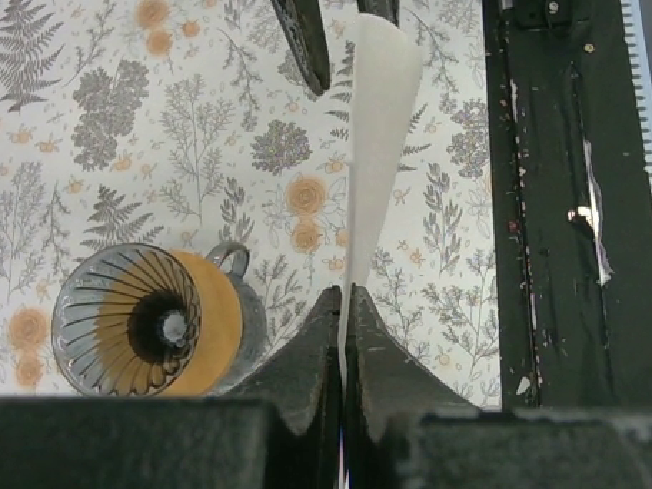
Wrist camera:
- Has the spot at (595,338) got more than 300 mm of space between it and the camera?
a: Yes b: No
- a: Yes
- Tell me if the spot at (635,43) is farther away than the spot at (300,16).
a: Yes b: No
- a: Yes
- Which is farther away in this picture, the spot at (615,12) or the spot at (280,385)?
a: the spot at (615,12) b: the spot at (280,385)
- a: the spot at (615,12)
- Quick sanity check: the spot at (635,198) more than 700 mm out from the camera?
a: No b: Yes
- a: No
- From the camera, how far is the spot at (551,55)?
a: 527 mm b: 2363 mm c: 1116 mm d: 249 mm
- a: 527 mm
